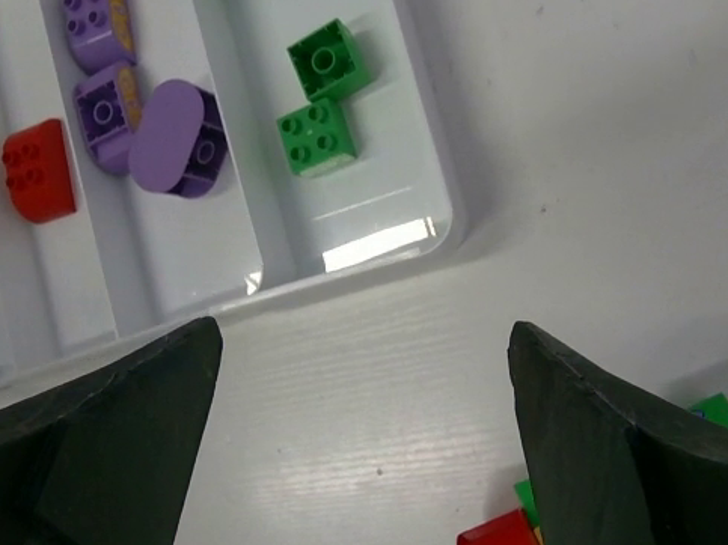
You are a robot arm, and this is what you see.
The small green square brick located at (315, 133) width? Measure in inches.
Just about 1.4 in.
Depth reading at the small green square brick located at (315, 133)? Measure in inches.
Somewhere near 12.1 in.
